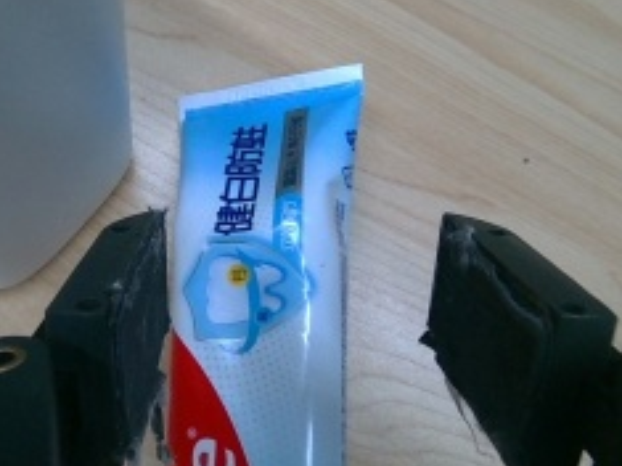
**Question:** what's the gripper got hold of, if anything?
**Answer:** It isn't holding anything, though a toothpaste tube lies between the jaws.

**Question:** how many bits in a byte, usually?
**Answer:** Eight bits

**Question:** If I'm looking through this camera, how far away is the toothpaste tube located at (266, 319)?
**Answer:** 136mm.

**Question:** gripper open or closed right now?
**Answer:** Open

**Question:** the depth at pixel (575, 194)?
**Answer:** 205mm.

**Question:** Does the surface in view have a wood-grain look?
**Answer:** Yes, it has a light wood-grain pattern.

